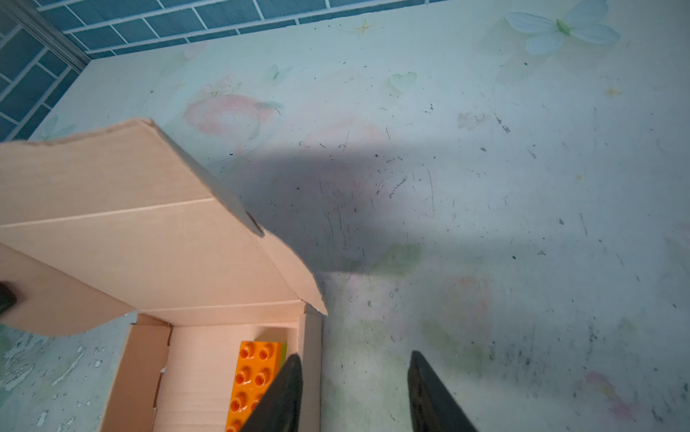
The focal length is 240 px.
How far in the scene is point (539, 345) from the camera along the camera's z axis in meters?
0.175

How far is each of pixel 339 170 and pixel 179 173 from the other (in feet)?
0.641

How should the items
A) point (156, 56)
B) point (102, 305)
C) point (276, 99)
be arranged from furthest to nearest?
1. point (156, 56)
2. point (276, 99)
3. point (102, 305)

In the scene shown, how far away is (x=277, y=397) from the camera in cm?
7.1

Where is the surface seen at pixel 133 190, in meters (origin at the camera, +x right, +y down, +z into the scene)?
(-0.089, -0.014, 0.100)

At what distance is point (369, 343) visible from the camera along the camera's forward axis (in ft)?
0.654

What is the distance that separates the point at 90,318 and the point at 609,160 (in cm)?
43.2

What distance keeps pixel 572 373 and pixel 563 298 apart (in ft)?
0.155

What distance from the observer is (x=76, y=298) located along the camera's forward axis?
16.1 centimetres

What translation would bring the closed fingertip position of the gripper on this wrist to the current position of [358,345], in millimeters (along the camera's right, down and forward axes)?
(7, 41, 106)

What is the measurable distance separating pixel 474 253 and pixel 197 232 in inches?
8.02

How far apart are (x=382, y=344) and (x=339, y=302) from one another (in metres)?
0.049

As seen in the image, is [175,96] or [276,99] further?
[175,96]

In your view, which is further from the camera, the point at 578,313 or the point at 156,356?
the point at 156,356

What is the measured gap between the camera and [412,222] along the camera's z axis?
0.763 ft

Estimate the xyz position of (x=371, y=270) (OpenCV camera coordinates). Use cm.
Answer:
(1.9, 3.8, 22.3)

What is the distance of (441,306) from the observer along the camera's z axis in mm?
198

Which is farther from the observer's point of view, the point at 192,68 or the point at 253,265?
the point at 192,68

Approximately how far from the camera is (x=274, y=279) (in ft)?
0.521

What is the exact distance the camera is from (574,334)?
0.567ft

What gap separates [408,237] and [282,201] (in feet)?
0.473

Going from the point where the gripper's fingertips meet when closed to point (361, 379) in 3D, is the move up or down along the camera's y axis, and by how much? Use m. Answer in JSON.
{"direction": "down", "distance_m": 0.061}

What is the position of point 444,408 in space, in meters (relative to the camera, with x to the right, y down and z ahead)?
(0.025, 0.047, 0.067)

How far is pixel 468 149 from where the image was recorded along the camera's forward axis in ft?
0.824

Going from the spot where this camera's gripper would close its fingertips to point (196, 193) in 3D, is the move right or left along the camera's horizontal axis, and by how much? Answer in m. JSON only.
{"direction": "left", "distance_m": 0.063}

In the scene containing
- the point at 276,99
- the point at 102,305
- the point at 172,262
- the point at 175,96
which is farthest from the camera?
the point at 175,96

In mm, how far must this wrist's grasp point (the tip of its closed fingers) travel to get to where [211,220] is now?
87
